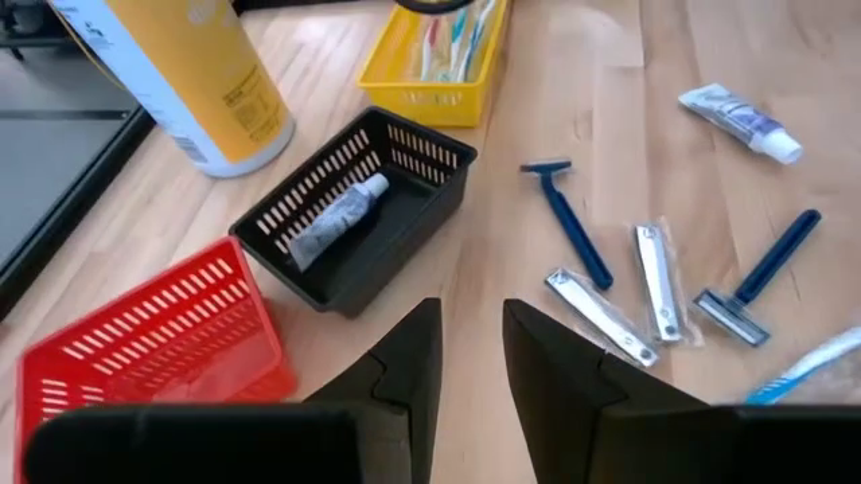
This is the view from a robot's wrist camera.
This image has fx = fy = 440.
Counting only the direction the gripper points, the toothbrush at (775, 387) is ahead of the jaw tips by 95mm.
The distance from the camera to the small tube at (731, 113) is 334mm.
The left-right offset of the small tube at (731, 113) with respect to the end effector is 219mm right.
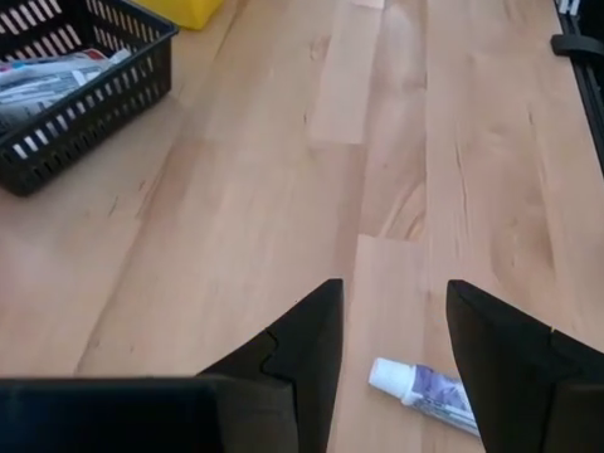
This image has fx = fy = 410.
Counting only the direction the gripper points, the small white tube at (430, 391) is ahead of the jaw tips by 69mm.
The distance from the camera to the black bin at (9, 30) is 278mm.
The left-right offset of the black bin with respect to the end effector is 253mm left.
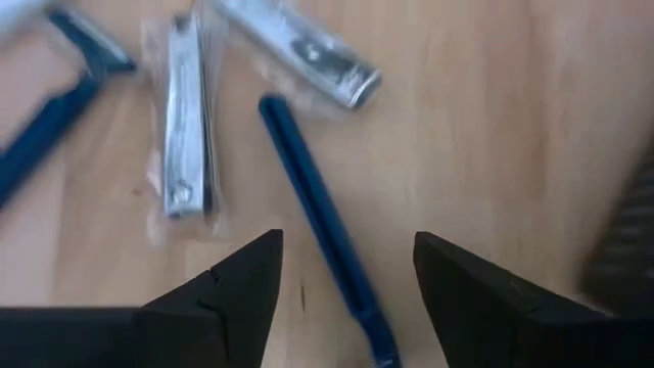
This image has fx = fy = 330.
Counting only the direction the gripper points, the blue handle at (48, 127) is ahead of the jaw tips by 30mm.
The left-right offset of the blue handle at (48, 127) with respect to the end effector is 117mm left.
